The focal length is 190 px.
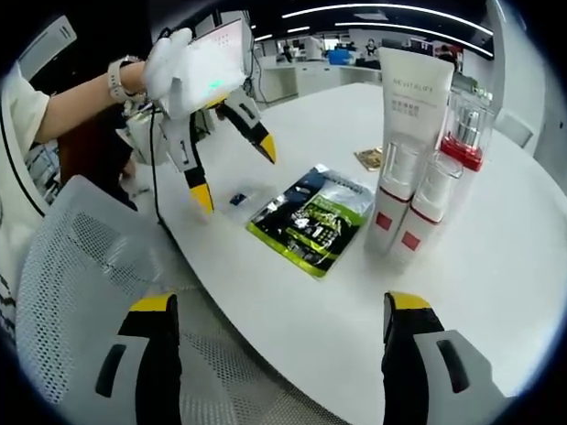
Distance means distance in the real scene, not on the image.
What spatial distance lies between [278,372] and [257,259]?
0.121 m

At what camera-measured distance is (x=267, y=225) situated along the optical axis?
9.32 inches

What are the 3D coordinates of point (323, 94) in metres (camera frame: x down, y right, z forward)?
(-0.505, 0.175, 0.711)

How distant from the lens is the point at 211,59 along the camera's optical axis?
0.335ft

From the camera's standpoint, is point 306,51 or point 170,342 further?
point 306,51

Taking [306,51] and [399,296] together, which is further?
[306,51]

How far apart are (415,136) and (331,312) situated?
0.164 metres

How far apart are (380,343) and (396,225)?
105 mm

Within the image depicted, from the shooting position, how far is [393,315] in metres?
0.075

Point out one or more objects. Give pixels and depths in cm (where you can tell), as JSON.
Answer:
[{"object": "blue label", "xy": [237, 199], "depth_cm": 28.4}, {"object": "tall white tube", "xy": [413, 91], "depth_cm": 9.8}, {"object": "gold sachet", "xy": [367, 158], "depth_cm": 31.5}, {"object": "round white table", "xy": [503, 265]}, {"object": "red collar", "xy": [463, 154]}, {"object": "white mesh chair", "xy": [72, 292]}]

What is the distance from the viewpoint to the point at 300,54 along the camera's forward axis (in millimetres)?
3285

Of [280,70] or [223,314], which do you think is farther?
[280,70]

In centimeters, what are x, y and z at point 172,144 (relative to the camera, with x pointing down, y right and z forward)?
(-7.1, -11.5, 17.0)

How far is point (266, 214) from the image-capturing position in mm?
249

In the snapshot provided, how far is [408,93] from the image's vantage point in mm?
102

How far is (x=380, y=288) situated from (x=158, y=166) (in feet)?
1.829

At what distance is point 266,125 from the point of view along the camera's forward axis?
0.495 m

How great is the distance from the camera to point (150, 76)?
3.44 inches
